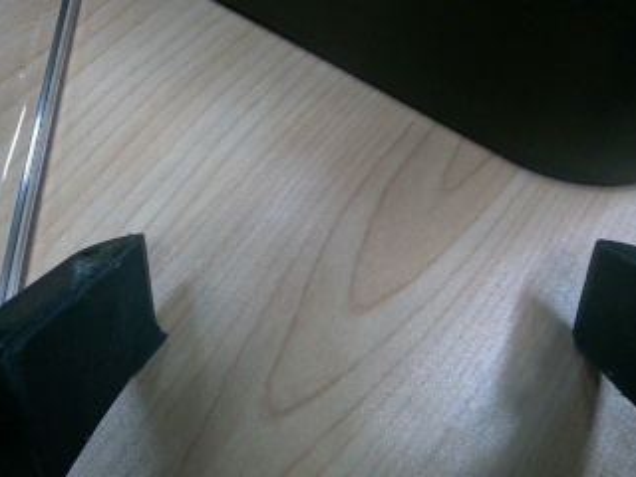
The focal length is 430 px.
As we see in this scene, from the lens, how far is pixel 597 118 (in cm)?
9.0

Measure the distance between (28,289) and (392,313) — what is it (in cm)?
6.9

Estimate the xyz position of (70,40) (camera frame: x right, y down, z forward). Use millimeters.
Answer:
(-76, -61, 132)

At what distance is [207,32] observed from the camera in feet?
0.439

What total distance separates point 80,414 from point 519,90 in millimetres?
104

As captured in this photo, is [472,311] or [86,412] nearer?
[86,412]

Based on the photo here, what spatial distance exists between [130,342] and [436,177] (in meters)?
0.081

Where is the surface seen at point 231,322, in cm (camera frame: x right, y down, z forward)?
(-1.9, 1.9, 9.6)

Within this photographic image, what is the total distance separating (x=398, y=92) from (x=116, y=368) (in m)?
0.096

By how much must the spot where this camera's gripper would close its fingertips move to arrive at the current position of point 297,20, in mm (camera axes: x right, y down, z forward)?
(-18, -69, 10)

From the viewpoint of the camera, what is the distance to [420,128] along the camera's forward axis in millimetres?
118

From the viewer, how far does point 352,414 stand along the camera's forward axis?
0.088m

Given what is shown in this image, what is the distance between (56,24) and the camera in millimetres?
135

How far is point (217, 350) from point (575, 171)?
0.096 meters

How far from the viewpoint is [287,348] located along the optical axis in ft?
0.307

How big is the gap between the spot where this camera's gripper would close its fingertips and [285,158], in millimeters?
35

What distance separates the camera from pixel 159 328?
9.3cm

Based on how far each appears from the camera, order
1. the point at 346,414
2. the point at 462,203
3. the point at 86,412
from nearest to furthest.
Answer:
the point at 86,412
the point at 346,414
the point at 462,203

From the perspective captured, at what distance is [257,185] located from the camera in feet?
0.363

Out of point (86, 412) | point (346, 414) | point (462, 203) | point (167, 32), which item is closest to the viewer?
point (86, 412)

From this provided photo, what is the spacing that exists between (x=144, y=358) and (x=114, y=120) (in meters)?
0.071

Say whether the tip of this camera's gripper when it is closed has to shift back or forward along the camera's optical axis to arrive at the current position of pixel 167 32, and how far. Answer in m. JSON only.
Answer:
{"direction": "forward", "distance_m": 0.021}

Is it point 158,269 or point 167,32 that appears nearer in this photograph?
point 158,269

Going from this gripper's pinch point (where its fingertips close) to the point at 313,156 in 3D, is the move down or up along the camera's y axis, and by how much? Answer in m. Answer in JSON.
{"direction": "up", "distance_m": 0.028}

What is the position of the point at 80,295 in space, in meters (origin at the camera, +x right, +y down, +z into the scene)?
(-0.034, 0.008, 0.062)

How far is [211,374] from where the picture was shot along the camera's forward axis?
3.59 inches

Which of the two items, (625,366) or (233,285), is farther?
(233,285)
